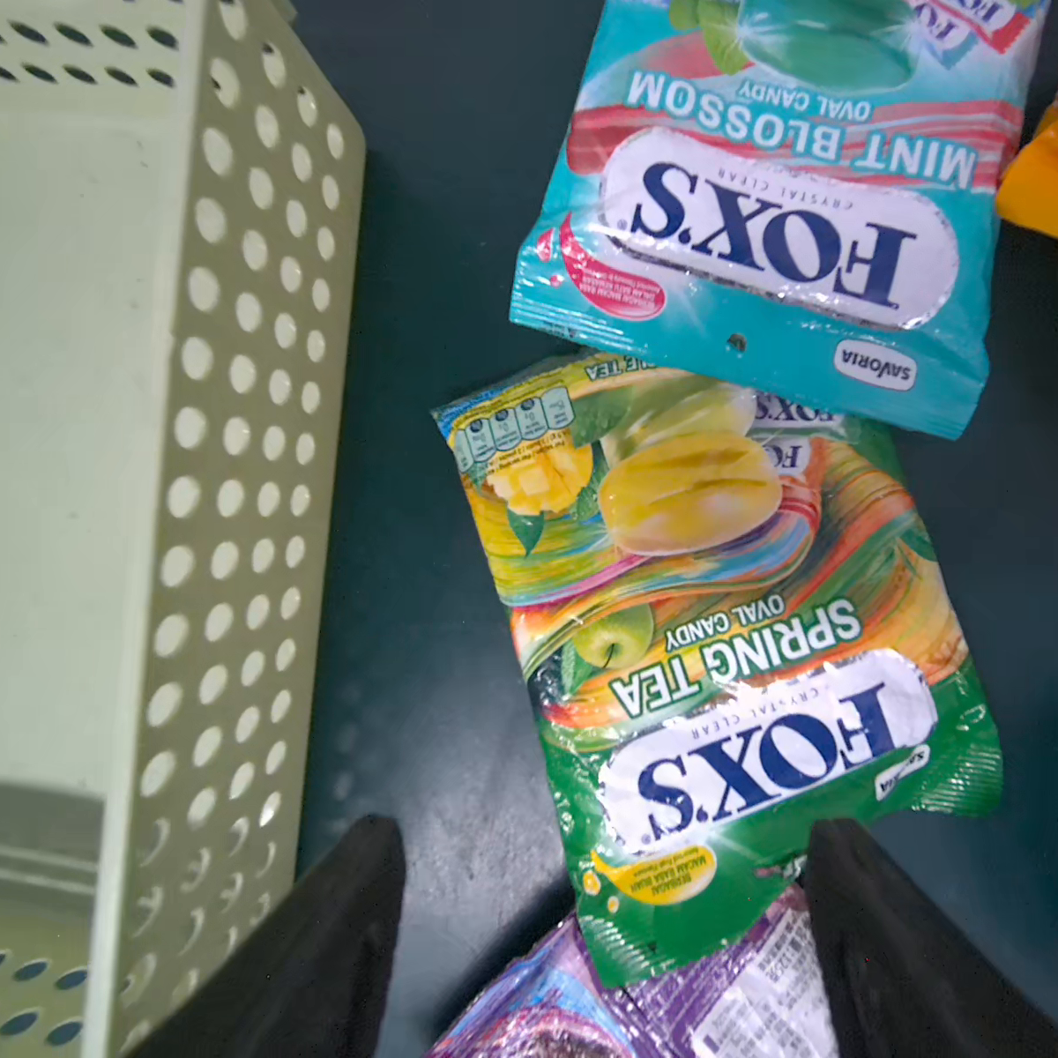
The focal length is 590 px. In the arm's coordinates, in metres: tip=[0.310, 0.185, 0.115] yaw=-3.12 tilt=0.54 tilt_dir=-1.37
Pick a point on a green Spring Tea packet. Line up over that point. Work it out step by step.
Green Spring Tea packet: at (716, 642)
Where the gripper would land: (627, 713)
Gap right in the picture ≈ 0.026 m
Gap up in the picture ≈ 0.019 m
Picture right, in the arm's axes = (cos(yaw), sin(yaw)) = (cos(-3.12), sin(-3.12)) = (-1.000, -0.022)
Picture up, in the arm's axes = (-sin(yaw), cos(yaw)) = (0.022, -1.000)
Move = gap right × picture right + gap up × picture up = 0.026 × (-1.000, -0.022) + 0.019 × (0.022, -1.000) = (-0.026, -0.020) m
New position = tip + move = (0.310, 0.185) + (-0.026, -0.020) = (0.284, 0.165) m
Distance to move = √((-0.026)² + (-0.020)²) = 0.033 m
Lined up before the move (within 0.02 m)? 0.033 ≥ 0.02, so no
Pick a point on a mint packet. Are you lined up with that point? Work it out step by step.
Mint packet: at (763, 230)
Where the gripper would land: (627, 713)
Gap right in the picture ≈ 0.040 m
Gap up in the picture ≈ 0.133 m
Picture right, in the arm's axes = (cos(yaw), sin(yaw)) = (cos(-3.12), sin(-3.12)) = (-1.000, -0.022)
Picture up, in the arm's axes = (-sin(yaw), cos(yaw)) = (0.022, -1.000)
Move = gap right × picture right + gap up × picture up = 0.040 × (-1.000, -0.022) + 0.133 × (0.022, -1.000) = (-0.037, -0.134) m
New position = tip + move = (0.310, 0.185) + (-0.037, -0.134) = (0.273, 0.051) m
Distance to move = √((-0.037)² + (-0.134)²) = 0.139 m
Lined up (within 0.02 m)? 0.139 ≥ 0.02, so no
